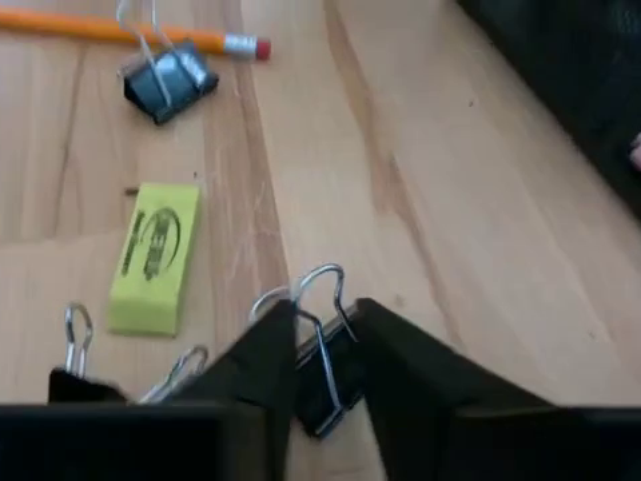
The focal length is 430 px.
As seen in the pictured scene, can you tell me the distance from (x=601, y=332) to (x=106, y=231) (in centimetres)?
15.7

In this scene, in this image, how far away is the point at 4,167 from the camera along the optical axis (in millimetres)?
141

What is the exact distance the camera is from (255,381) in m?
0.06

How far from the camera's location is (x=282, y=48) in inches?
7.46

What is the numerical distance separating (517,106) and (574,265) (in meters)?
0.07

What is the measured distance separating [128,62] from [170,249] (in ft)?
0.32

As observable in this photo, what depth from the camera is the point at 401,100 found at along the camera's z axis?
181 mm

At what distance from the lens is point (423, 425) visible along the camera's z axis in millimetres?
65

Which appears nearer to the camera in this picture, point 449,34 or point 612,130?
point 612,130

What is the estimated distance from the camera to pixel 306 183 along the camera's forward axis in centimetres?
15.3

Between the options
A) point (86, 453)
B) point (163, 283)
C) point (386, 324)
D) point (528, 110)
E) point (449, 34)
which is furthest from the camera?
point (449, 34)

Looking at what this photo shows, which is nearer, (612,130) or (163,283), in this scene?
(163,283)

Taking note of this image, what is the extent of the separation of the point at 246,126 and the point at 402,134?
6.0 cm

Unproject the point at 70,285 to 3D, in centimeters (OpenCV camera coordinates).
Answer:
(-7.5, 1.3, 12.3)

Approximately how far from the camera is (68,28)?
0.578 feet

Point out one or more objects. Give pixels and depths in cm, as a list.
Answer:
- long orange pencil [52,22]: 17.6 cm
- flat yellow-green eraser [158,254]: 12.6 cm

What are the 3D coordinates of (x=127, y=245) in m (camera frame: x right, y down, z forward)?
(-0.059, 0.001, 0.126)

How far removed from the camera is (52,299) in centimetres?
12.0
